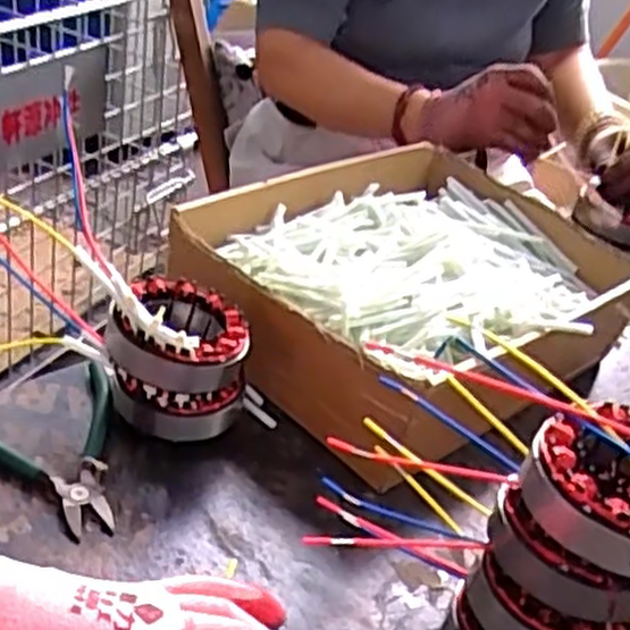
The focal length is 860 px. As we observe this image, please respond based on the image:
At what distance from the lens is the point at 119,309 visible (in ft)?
1.713

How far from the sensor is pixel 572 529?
0.376 metres

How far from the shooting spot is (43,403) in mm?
557

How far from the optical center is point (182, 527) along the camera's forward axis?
0.499 meters

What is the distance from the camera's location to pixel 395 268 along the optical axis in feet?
2.099

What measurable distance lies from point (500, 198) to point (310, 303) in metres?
0.282

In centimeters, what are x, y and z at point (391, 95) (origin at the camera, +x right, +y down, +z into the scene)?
(7.7, -22.5, 98.7)

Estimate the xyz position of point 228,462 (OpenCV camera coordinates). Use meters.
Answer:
(-0.056, 0.096, 0.546)

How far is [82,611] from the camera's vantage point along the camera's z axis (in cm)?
33.5

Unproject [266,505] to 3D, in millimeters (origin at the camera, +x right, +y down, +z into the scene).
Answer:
(-31, 120, 527)

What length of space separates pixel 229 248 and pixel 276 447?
16.8 cm

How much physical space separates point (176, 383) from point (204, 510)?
0.080 m

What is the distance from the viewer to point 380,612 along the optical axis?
0.475 metres

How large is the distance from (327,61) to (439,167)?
27.3cm

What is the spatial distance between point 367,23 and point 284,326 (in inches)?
23.52

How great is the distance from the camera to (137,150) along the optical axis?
1423mm

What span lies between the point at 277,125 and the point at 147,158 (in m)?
0.377

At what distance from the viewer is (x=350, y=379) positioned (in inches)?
21.01
